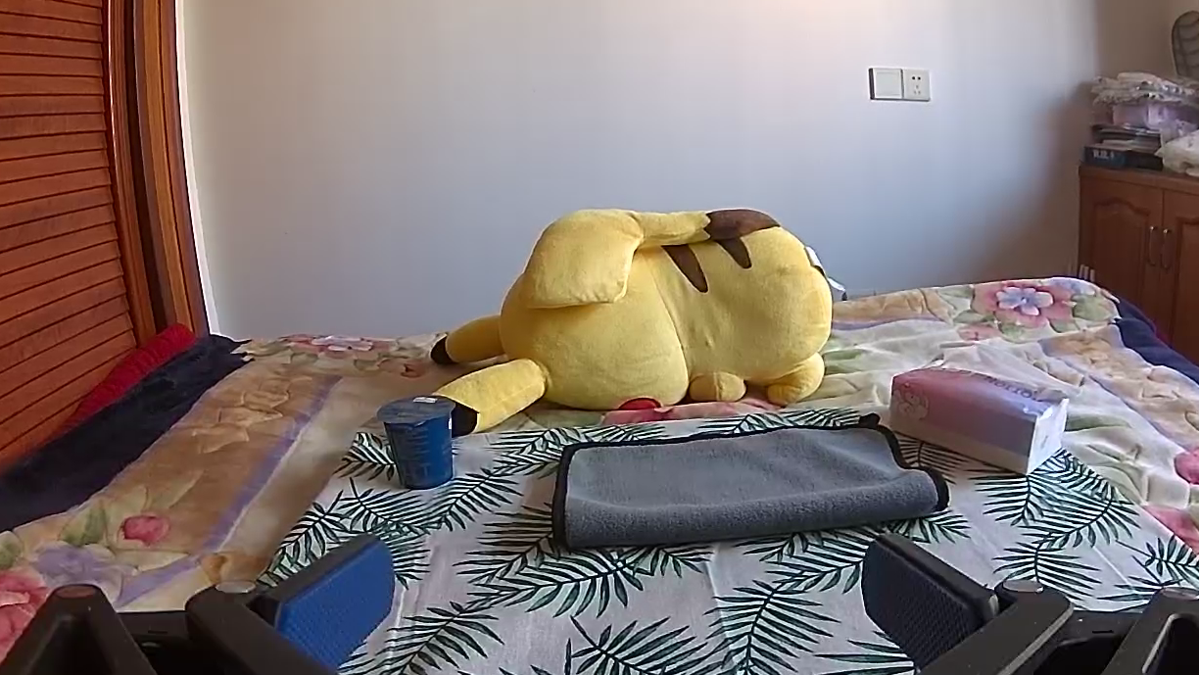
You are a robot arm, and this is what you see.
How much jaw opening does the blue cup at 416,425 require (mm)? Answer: The breadth of the blue cup at 416,425 is about 54 millimeters.
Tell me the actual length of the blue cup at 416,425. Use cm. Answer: Measured along its longest side, the blue cup at 416,425 is about 7.8 centimeters.
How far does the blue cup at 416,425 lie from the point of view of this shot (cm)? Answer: The blue cup at 416,425 lies at roughly 58.0 centimeters from the camera.
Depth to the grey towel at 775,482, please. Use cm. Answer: The camera sees the grey towel at 775,482 at a depth of 56.2 centimeters.
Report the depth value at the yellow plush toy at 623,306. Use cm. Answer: The camera is separated from the yellow plush toy at 623,306 by 78.2 centimeters.
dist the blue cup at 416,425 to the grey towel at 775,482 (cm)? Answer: The estimated distance from the grey towel at 775,482 to the blue cup at 416,425 is 29.3 centimeters.
